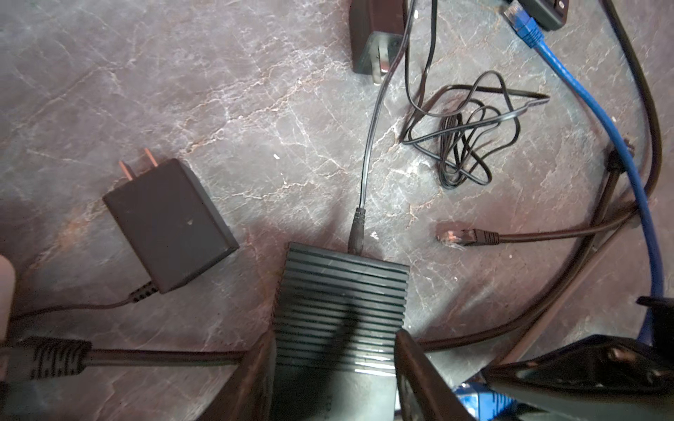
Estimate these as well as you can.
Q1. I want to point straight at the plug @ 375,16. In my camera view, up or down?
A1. Up.

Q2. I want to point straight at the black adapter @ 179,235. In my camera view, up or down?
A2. Up.

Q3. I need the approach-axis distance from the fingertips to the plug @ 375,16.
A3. 0.119 m.

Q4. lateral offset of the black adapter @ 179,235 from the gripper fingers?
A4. Left 0.069 m.

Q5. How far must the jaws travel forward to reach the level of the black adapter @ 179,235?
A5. 0.031 m.

